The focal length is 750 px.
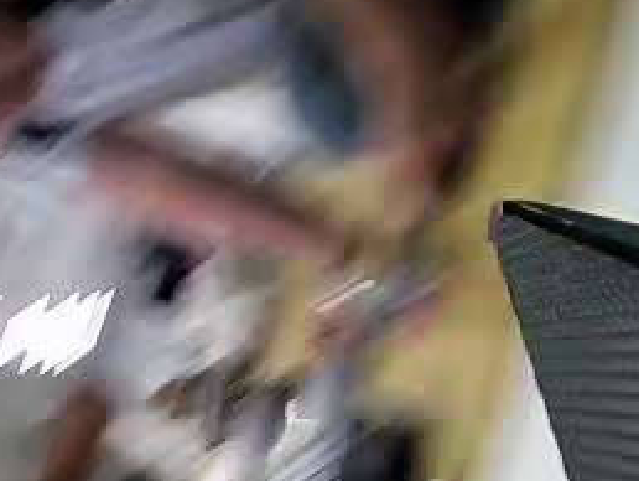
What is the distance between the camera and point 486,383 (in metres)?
0.528

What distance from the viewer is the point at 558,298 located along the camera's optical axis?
91mm

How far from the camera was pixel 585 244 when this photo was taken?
83 millimetres

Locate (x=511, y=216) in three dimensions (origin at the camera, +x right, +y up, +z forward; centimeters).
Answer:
(2.4, 0.3, 10.1)

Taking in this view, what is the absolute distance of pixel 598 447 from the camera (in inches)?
3.45

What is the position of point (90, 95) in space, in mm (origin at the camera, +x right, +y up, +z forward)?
(-275, 175, 865)

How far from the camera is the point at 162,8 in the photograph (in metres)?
0.817

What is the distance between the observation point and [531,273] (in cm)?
9.7

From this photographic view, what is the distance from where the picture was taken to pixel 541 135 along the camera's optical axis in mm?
576

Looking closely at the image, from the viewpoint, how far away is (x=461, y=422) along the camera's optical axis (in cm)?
54.0

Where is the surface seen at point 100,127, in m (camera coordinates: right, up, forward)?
(-0.280, 0.144, 0.925)

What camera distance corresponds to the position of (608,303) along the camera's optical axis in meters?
0.081

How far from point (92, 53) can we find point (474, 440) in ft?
1.922
